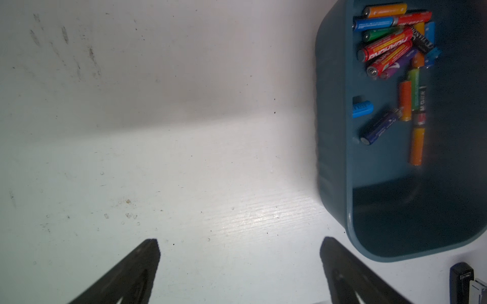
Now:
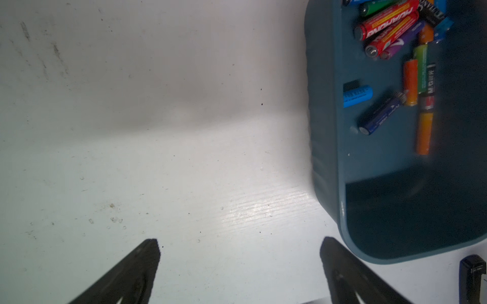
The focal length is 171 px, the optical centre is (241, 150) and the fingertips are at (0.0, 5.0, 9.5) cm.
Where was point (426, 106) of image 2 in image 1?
[419, 121]
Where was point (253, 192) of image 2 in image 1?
[262, 194]
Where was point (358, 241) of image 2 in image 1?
[362, 240]
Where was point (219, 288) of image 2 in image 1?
[225, 288]
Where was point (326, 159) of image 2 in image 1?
[334, 164]
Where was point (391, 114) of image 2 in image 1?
[388, 127]
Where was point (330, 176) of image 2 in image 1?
[338, 179]
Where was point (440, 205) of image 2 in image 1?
[433, 211]
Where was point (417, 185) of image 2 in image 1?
[412, 193]
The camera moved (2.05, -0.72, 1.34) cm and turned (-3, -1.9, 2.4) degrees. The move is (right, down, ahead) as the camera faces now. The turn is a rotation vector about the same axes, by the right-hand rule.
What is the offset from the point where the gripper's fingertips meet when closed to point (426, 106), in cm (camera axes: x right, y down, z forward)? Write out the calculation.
In image 1: (419, 121)
Lens distortion: small
Without the rotation = (419, 121) rotated by (3, 1.9, -2.4) degrees = (432, 103)
Shift in x = 432 - 426 = 6 px, too small to triangulate
Depth by eye ≈ 17.9 cm
Right of the camera ≈ 19.5 cm
Down from the camera ≈ -4.4 cm
Offset = (right, down, depth) - fingertips = (19.5, -4.4, 17.9) - (0.0, 5.0, 9.5) = (19.5, -9.4, 8.4) cm
Would closing now pinch that exact spot? no
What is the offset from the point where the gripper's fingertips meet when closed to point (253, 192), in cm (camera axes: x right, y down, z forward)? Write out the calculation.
In image 1: (262, 194)
Lens distortion: small
Without the rotation = (262, 194) rotated by (3, 1.9, -2.4) degrees = (269, 184)
Shift in x = 269 - 253 = 16 px
Pixels from centre = 269 - 241 = 28 px
Depth = (focal length · move right - pixels from centre · move ahead) / shift = (171 · 2.05 - 28 · 1.34) / 16 = (350.55 - 37.52) / 16 = 313.03 / 16 = 19.6 cm
Right of the camera ≈ 1.3 cm
Down from the camera ≈ 4.6 cm
Offset = (right, down, depth) - fingertips = (1.3, 4.6, 19.6) - (0.0, 5.0, 9.5) = (1.3, -0.4, 10.1) cm
Would closing now pinch that exact spot? no
